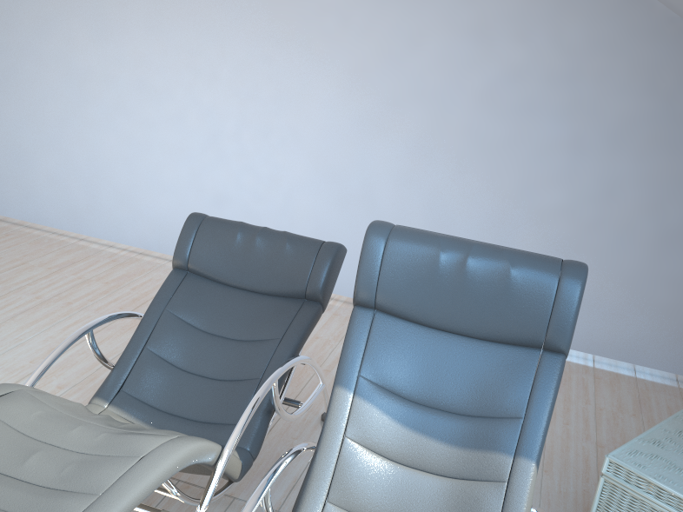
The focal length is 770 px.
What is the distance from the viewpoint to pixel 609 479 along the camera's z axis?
2.85 metres

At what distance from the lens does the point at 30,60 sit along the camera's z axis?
18.1 feet

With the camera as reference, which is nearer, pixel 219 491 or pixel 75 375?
pixel 219 491

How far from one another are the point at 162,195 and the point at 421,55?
2.10 m

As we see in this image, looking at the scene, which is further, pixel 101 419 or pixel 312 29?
pixel 312 29

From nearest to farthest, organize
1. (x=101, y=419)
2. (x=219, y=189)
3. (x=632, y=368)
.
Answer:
(x=101, y=419) → (x=632, y=368) → (x=219, y=189)

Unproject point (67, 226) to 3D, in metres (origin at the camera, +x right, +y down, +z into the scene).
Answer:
(-2.08, -0.22, 5.80)

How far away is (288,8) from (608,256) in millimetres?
2517

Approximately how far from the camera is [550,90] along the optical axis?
14.9ft

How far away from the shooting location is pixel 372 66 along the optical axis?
4.81 metres

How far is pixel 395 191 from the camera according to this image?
196 inches

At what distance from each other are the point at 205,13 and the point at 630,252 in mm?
3091

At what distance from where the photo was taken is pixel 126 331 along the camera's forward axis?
4.42 metres

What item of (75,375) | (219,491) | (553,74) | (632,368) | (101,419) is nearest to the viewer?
(101,419)

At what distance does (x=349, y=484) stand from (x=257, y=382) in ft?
2.39

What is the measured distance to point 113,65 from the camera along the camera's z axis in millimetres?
5330

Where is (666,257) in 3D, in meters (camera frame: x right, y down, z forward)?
(1.93, 0.01, 4.62)

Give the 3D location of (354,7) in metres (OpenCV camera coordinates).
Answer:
(0.08, -1.54, 4.74)

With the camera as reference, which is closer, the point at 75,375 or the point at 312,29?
the point at 75,375

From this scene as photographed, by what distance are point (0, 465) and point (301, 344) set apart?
134 centimetres

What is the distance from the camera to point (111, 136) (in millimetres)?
5483

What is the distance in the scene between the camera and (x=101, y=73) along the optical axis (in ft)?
17.6

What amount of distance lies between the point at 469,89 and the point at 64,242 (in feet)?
10.3
